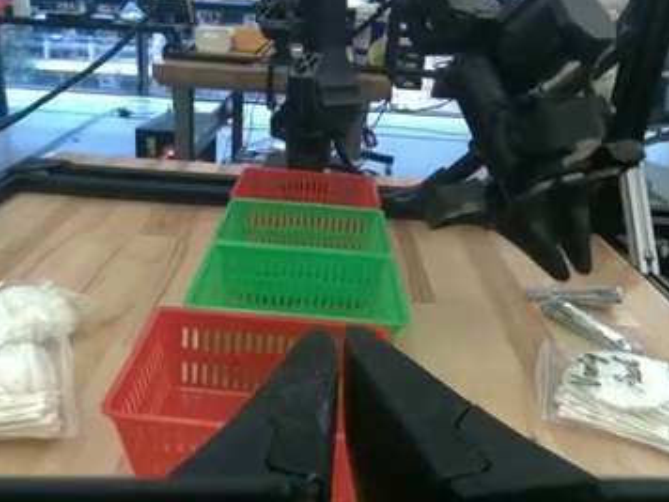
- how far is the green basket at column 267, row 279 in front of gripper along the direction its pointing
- Close to 0.375 m.
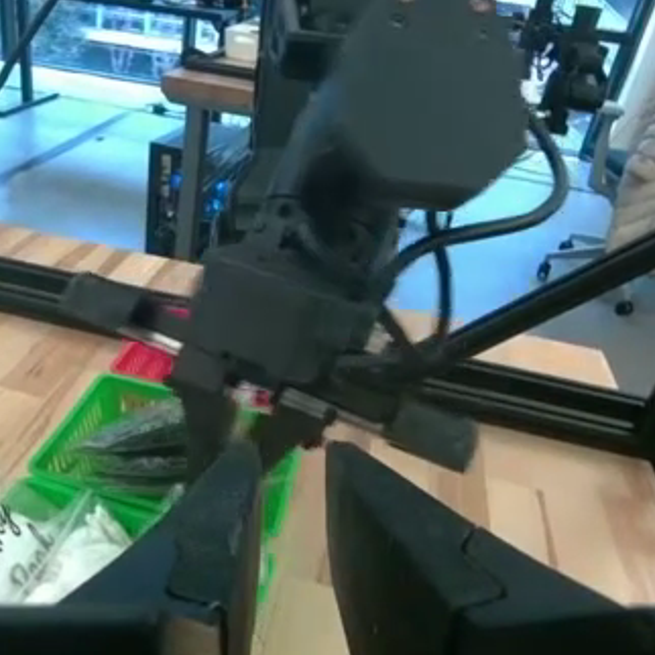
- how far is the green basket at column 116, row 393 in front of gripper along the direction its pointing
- Close to 0.338 m.
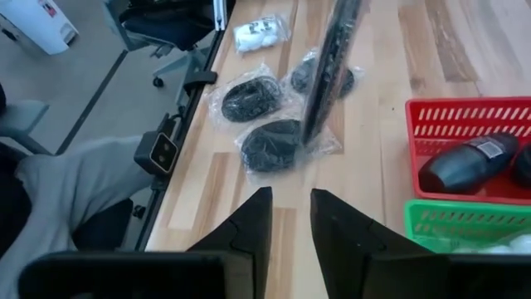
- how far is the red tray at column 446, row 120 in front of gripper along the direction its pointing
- Close to 0.193 m.
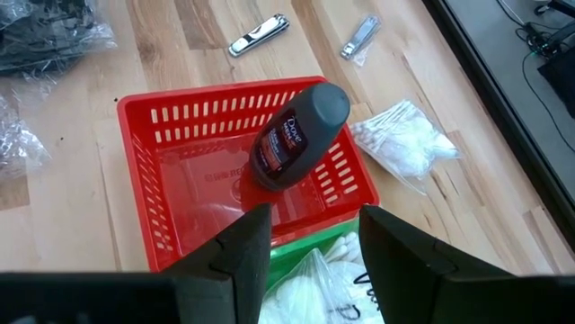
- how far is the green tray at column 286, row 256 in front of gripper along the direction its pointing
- Close to 0.050 m.
